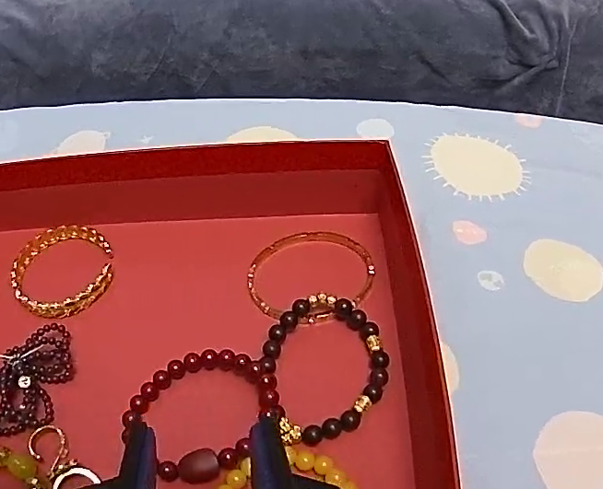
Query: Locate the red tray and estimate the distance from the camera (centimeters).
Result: <429, 419>, 19 cm
